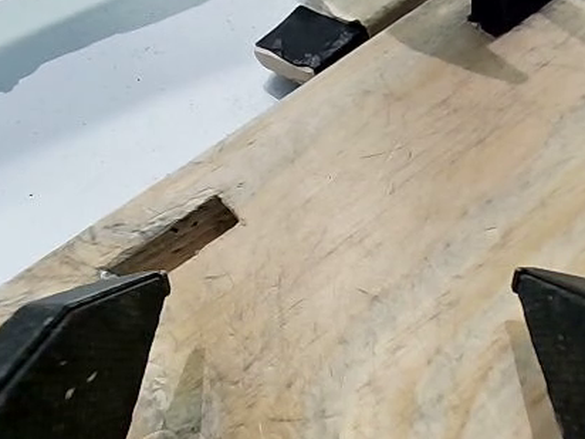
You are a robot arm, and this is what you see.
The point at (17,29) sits 0.268 metres from the camera.
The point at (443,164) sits 0.125 metres from the camera.
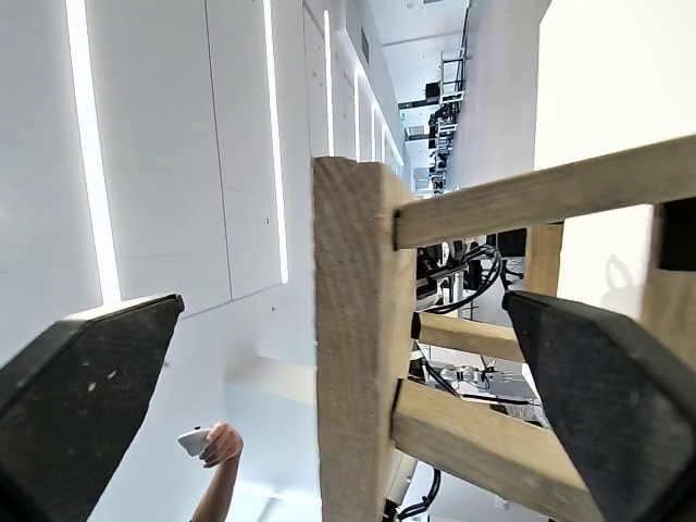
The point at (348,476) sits 0.108 metres from the camera.
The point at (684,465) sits 0.043 metres from the camera.
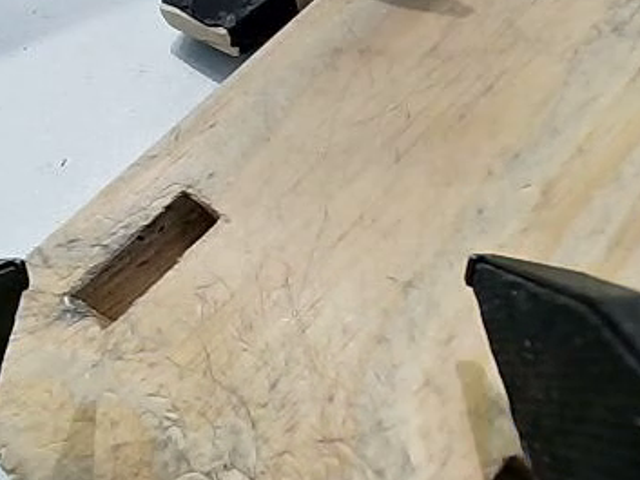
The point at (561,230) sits 0.125 metres from the camera.
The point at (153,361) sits 0.115 metres from the camera.
